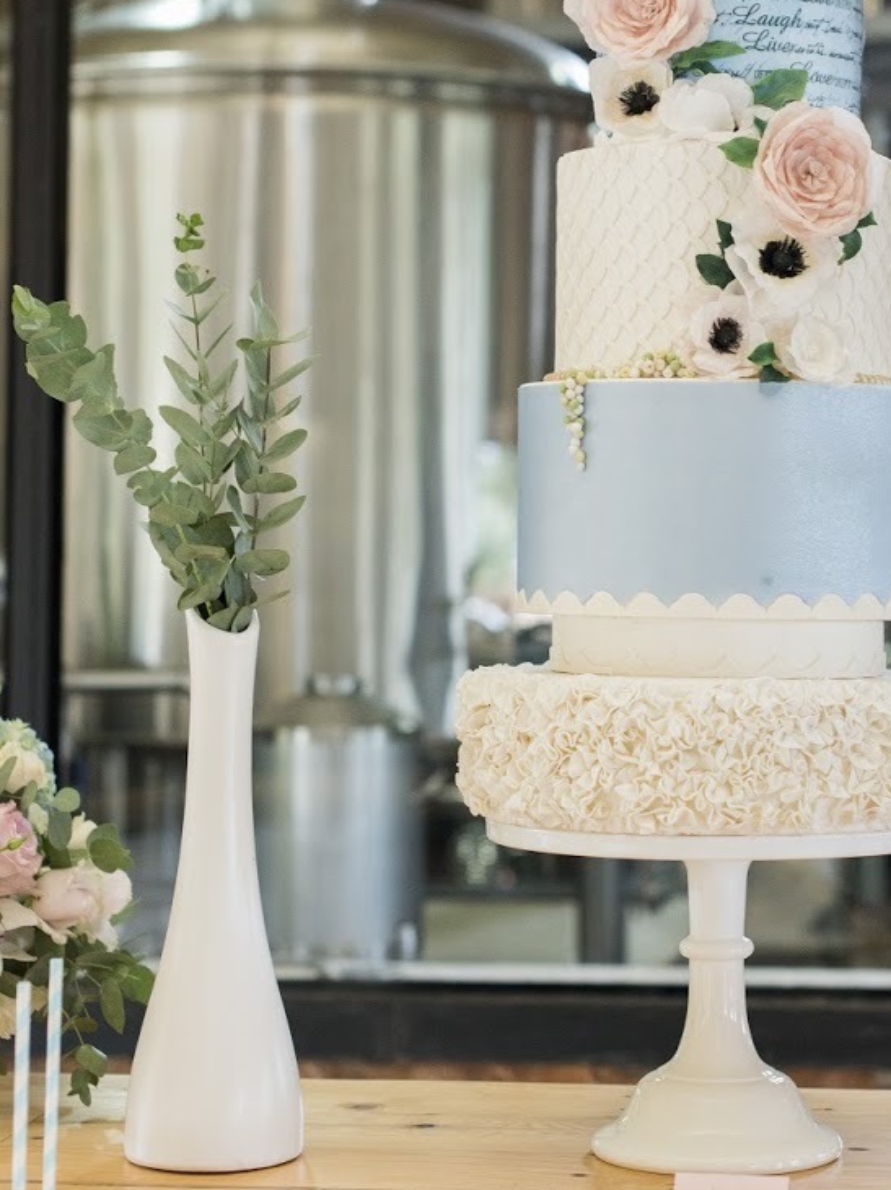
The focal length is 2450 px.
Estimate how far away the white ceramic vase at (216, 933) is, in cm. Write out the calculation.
Endpoints: (202, 619), (202, 1175)
Physical size ≈ 38.9 cm
Size in pixels = 1175 − 619 = 556 px
Depth = focal length × physical size ÷ size in pixels = 2450 × 38.9 ÷ 556 = 171.4 cm
